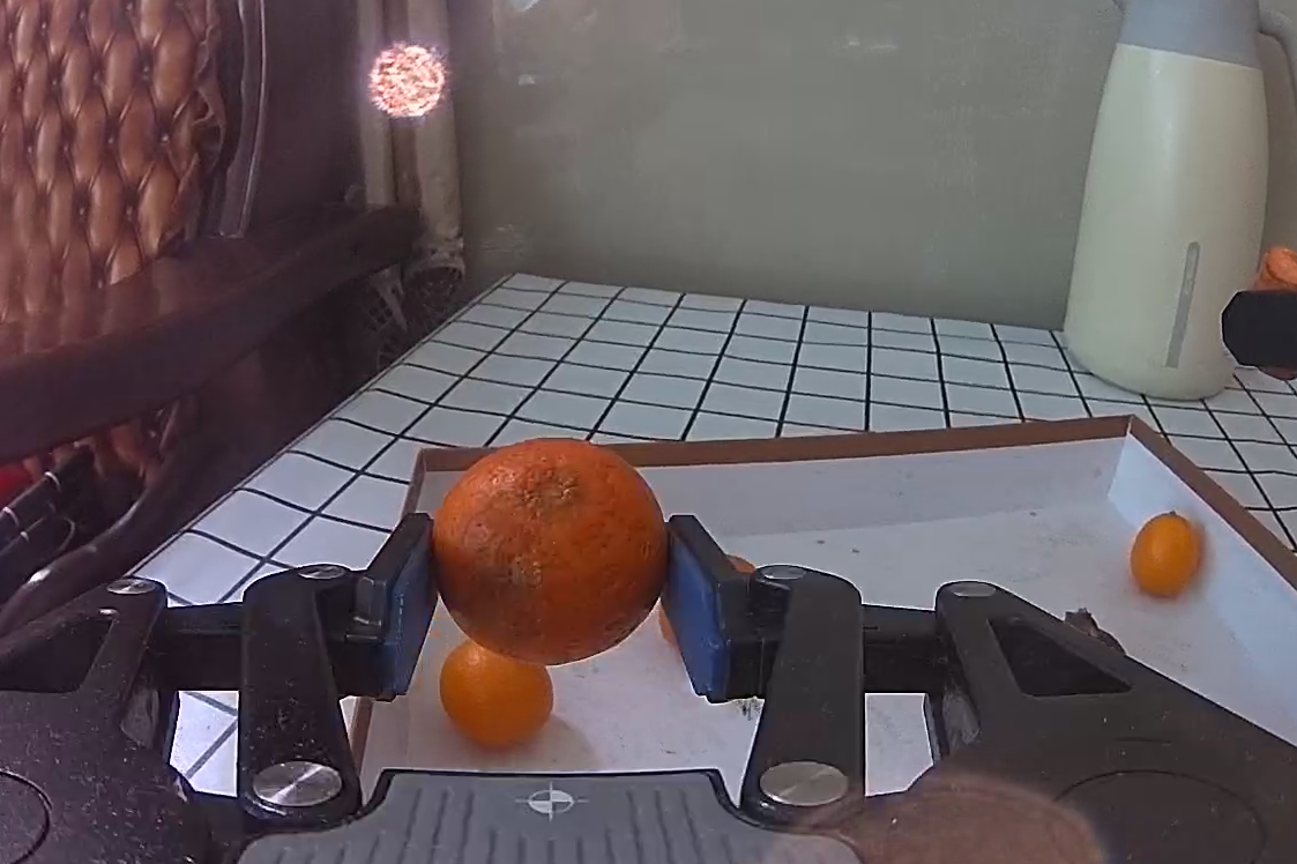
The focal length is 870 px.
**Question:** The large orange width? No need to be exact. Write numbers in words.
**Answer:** Four centimetres.

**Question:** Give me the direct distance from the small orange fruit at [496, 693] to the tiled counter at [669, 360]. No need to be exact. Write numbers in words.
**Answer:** Thirty-three centimetres.

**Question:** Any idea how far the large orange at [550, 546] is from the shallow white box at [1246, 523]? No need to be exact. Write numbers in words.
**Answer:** Thirty-one centimetres.

